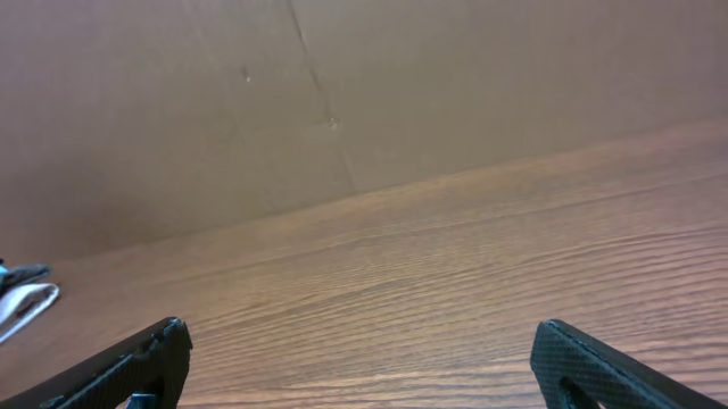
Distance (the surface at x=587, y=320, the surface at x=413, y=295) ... 6.1 inches
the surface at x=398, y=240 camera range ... 19.0 inches
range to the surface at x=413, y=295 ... 15.0 inches
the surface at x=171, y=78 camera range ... 22.5 inches
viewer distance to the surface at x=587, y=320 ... 11.6 inches
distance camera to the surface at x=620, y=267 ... 13.2 inches
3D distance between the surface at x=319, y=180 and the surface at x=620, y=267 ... 17.7 inches
